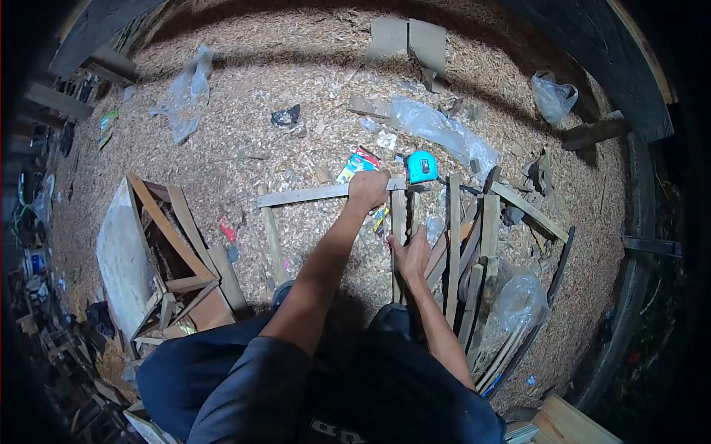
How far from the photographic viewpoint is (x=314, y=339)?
0.238 meters

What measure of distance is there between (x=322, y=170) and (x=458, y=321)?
0.535 metres

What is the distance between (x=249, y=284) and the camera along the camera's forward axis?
558 mm

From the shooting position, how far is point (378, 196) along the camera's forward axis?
48.9 cm

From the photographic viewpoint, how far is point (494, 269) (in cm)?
45.6

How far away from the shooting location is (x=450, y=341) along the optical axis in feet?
1.164

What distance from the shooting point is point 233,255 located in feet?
1.846

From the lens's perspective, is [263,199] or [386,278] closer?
[263,199]

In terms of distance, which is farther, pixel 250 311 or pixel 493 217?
pixel 250 311

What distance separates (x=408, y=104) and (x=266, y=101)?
385mm

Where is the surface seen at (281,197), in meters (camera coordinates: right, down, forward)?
(-0.156, -0.058, 0.504)

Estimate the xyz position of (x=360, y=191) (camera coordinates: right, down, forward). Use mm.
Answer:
(21, -66, 479)

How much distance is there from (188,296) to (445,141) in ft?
2.693

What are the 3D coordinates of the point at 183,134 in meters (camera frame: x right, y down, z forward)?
(-0.507, -0.268, 0.519)

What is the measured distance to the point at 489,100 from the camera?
0.511 meters

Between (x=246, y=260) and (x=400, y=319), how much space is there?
0.418 m

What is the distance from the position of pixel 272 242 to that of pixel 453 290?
1.501 feet

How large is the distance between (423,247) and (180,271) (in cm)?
68.0

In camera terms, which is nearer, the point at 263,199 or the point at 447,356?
the point at 447,356

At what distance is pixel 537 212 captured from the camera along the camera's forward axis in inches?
19.19

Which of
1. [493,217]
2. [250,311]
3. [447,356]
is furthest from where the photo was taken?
[250,311]

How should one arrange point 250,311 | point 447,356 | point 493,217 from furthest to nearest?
point 250,311
point 493,217
point 447,356

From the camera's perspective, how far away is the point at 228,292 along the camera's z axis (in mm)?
526
